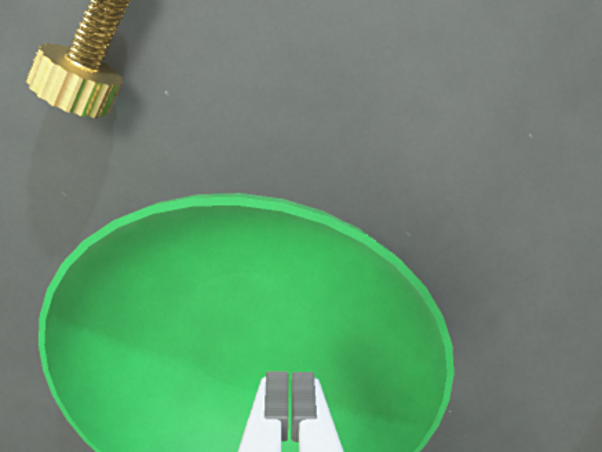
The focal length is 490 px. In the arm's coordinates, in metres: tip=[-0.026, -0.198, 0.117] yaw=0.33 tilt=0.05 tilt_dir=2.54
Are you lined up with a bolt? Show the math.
Bolt: pixel (79, 66)
Spot straight below the gripper: (294, 241)
Gap right in the picture ~ -0.087 m
Gap up in the picture ~ 0.074 m
Picture right, in the arm's axes = (cos(yaw), sin(yaw)) = (cos(0.33), sin(0.33)) = (0.946, 0.324)
Picture up, in the arm's axes = (-sin(yaw), cos(yaw)) = (-0.324, 0.946)
Move = gap right * picture right + gap up * picture up = -0.087 * (0.946, 0.324) + 0.074 * (-0.324, 0.946) = (-0.106, 0.042) m
Goal = tip + move = (-0.026, -0.198) + (-0.106, 0.042) = (-0.132, -0.156) m
Length of the move = sqrt((-0.106)**2 + 0.042**2) = 0.114 m
Lined up (within 0.02 m)? 0.114 >= 0.02, so no
